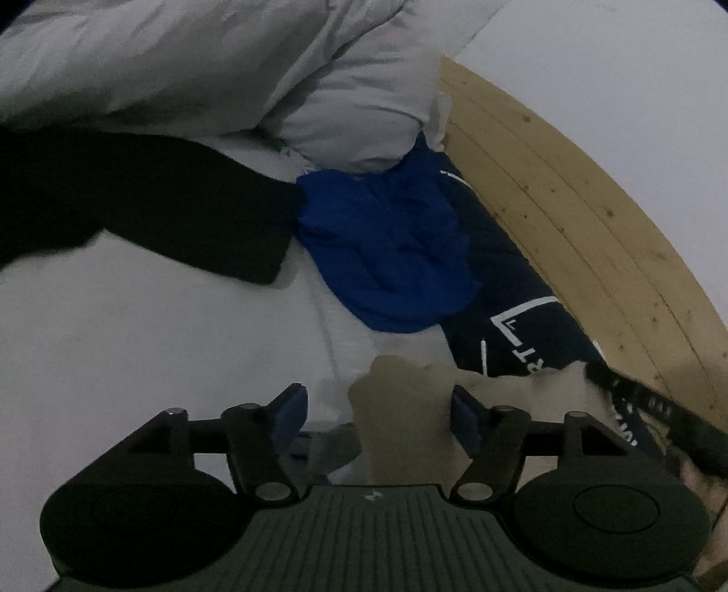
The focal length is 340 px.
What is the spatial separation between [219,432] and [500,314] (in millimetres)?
460

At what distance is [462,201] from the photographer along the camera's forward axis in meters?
0.645

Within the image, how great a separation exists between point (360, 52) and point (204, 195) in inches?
14.02

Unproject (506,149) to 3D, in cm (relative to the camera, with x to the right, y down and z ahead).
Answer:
(34.2, -41.8, 76.1)

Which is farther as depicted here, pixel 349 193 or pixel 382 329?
pixel 349 193

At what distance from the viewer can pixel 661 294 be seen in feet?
1.680

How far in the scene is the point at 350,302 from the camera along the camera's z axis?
0.385 metres

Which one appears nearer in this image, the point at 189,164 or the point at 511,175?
the point at 189,164

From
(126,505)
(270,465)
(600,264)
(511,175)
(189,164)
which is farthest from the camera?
(511,175)

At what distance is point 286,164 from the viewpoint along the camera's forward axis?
20.12 inches

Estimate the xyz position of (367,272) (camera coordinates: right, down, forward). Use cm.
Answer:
(-0.7, -5.0, 43.6)

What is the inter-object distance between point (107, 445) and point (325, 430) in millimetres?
165

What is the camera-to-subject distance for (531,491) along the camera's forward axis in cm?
5.5

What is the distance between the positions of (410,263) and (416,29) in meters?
0.431

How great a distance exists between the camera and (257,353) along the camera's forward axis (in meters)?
0.267

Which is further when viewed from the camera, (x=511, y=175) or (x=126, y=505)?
(x=511, y=175)

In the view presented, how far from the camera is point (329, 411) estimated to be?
0.892 ft

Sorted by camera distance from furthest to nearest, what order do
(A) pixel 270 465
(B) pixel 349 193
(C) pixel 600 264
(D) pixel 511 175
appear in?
(D) pixel 511 175
(C) pixel 600 264
(B) pixel 349 193
(A) pixel 270 465

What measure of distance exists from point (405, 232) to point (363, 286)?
0.475 ft

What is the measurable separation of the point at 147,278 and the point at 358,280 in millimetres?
246

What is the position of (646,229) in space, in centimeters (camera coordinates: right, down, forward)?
(57.9, -17.4, 53.3)

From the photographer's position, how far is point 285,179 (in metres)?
0.472

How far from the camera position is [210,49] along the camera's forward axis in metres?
0.285
